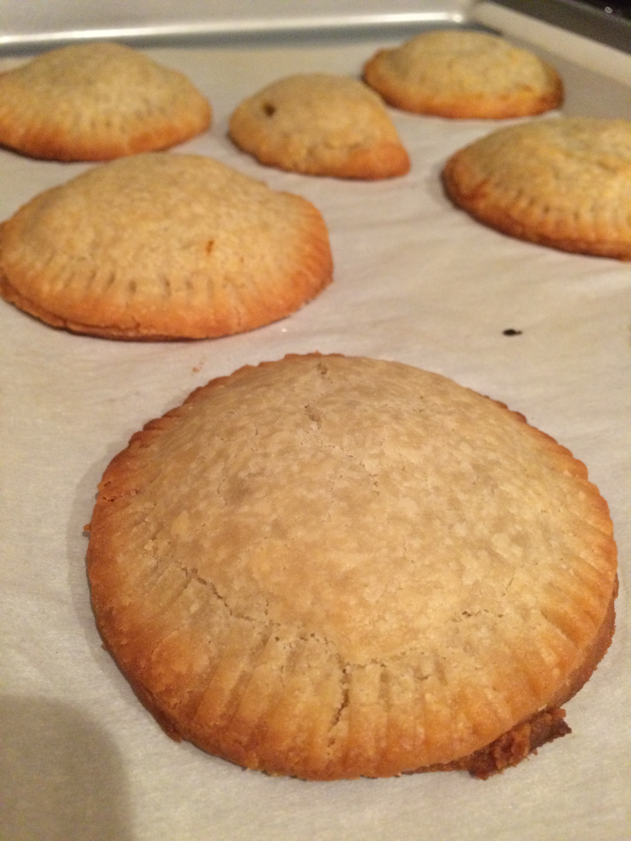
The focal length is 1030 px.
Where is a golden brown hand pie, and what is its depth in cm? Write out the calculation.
Location: (353, 573)
Edge pixels: (92, 539), (609, 606)
Span in pixels = √((609 - 92)² + (606 - 539)²) = 521 px
Actual span ≈ 10.8 cm
Distance = focal length · actual span / span in pixels = 1030 · 10.8 / 521 = 21.4 cm
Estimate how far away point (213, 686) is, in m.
0.204
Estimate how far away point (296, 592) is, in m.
0.207
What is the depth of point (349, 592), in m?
0.205
